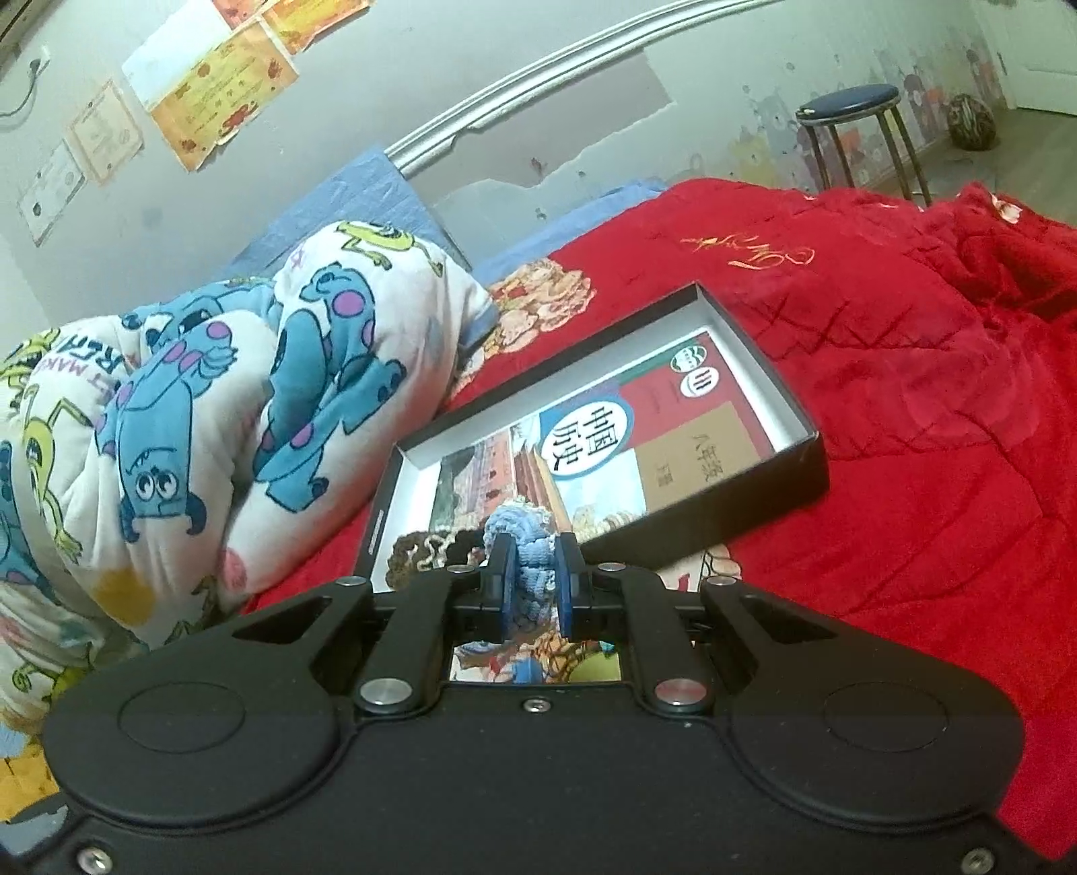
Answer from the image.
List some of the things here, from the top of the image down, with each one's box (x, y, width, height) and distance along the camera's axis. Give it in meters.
1. yellow paper certificate: [151, 22, 147, 149]; 0.853 m
2. round stool: [796, 84, 136, 122]; 0.789 m
3. blue pillow: [219, 148, 251, 131]; 1.061 m
4. white cartoon blanket: [0, 222, 497, 509]; 0.418 m

